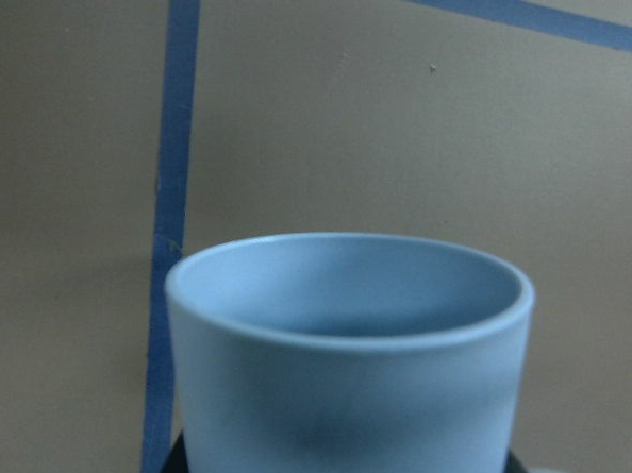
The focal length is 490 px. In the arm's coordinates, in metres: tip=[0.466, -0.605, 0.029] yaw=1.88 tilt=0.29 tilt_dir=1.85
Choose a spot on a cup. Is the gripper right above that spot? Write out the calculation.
Cup: at (350, 372)
Spot straight below the gripper: (302, 398)
Offset right in the image ≈ -0.015 m, ignoring height (the point only appears right of the landing spot because of the viewpoint)
Offset up in the image ≈ 0.042 m
Image right, in the arm's axes = (cos(yaw), sin(yaw)) = (cos(1.88), sin(1.88)) = (-0.304, 0.953)
Image up, in the arm's axes = (-sin(yaw), cos(yaw)) = (-0.953, -0.304)
Move = offset right × image right + offset up × image up = -0.015 × (-0.304, 0.953) + 0.042 × (-0.953, -0.304) = (-0.035, -0.027) m
New position = tip + move = (0.466, -0.605) + (-0.035, -0.027) = (0.431, -0.632) m
Distance to move = √((-0.035)² + (-0.027)²) = 0.044 m
Lined up (within 0.02 m)? 0.044 ≥ 0.02, so no
